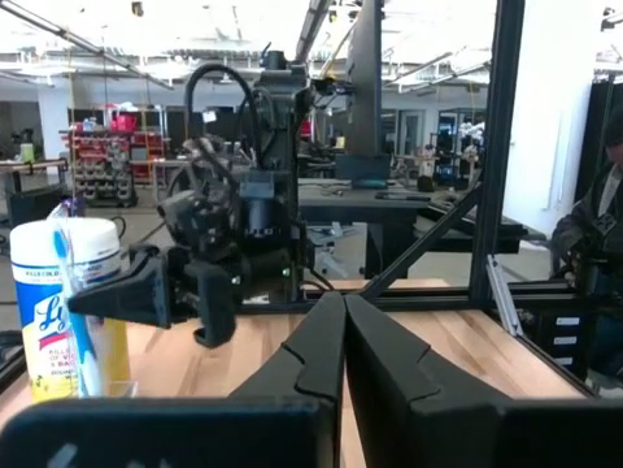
1. Checking: how far is the spot at pixel x=386, y=321 from my camera right now?
Options: 8.6 cm | 18.5 cm | 4.0 cm | 39.6 cm
8.6 cm
2. Checking: how far is the spot at pixel x=306, y=386 from my camera right now?
Options: 6.0 cm | 9.9 cm
6.0 cm
3. Checking: how far is the spot at pixel x=213, y=390 from my camera right now?
Options: 100.1 cm | 52.2 cm
52.2 cm
4. Checking: how far is the spot at pixel x=214, y=438 from my camera right now?
Options: 3.5 cm | 2.3 cm
3.5 cm
5. Checking: how far is the spot at pixel x=479, y=235 from my camera right now?
Options: 75.5 cm | 121.7 cm
75.5 cm
6. Checking: how far is the spot at pixel x=225, y=390 from my camera right now?
Options: 52.3 cm | 31.0 cm | 18.3 cm | 88.3 cm
52.3 cm
